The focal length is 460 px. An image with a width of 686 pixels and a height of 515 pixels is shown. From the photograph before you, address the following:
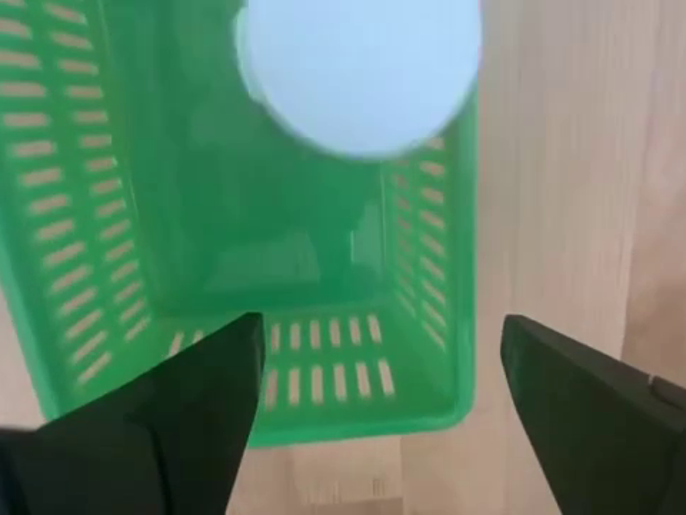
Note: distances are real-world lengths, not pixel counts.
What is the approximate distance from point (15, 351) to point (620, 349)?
0.790 ft

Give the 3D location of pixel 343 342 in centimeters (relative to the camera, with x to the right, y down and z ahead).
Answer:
(0.0, 3.0, 16.2)

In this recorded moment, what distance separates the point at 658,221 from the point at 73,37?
0.21 m

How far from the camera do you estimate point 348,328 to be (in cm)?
16.8

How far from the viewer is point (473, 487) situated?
0.21 meters

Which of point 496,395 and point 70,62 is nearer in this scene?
point 70,62

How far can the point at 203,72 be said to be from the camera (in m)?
0.15

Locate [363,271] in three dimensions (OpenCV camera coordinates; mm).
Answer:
(8, 5, 173)

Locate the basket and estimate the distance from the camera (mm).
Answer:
(85, 188), 137 mm

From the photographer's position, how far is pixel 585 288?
0.594 feet

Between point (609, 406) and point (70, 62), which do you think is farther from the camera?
point (70, 62)

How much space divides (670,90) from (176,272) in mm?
186

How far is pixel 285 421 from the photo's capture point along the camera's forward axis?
12.9cm

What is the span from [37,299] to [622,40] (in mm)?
193

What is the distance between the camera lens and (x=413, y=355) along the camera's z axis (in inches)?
5.98

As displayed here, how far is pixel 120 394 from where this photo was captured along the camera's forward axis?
0.07 m

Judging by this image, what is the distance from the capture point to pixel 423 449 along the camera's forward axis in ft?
0.66
